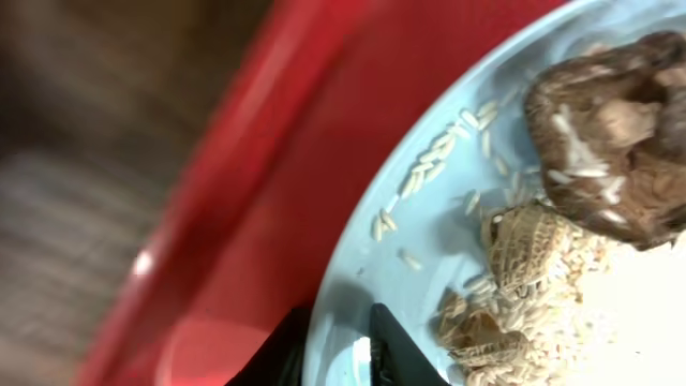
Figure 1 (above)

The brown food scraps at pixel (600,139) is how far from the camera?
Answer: 7.0 centimeters
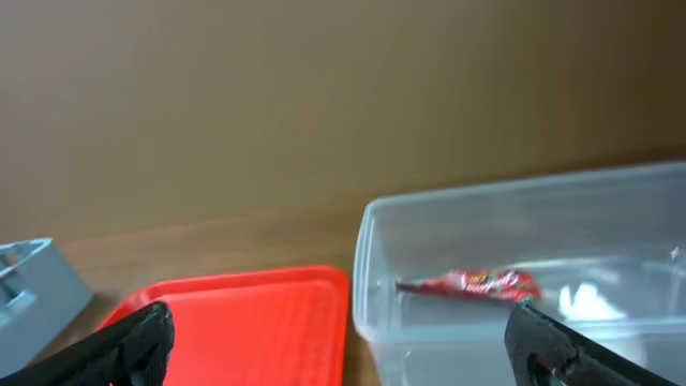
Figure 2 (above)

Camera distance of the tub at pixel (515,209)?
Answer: 35.0 centimeters
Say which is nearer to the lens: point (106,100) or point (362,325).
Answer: point (362,325)
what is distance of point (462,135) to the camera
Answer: 56.4 centimeters
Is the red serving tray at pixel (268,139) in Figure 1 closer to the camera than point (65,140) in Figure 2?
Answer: yes
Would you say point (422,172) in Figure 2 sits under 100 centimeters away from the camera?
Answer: yes
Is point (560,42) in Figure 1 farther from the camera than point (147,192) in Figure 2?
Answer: no
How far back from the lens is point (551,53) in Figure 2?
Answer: 50.2 centimeters
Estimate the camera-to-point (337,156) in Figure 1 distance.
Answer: 8.2 centimeters
